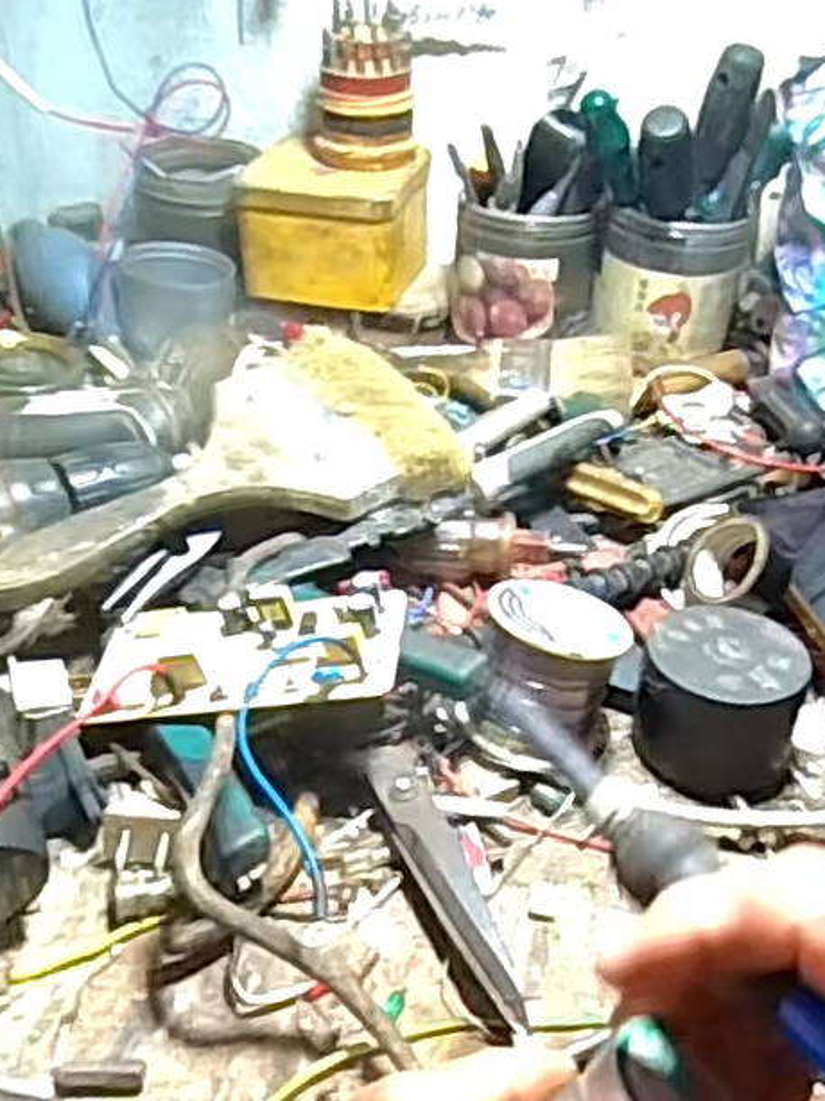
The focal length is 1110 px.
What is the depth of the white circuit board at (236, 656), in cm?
39.0
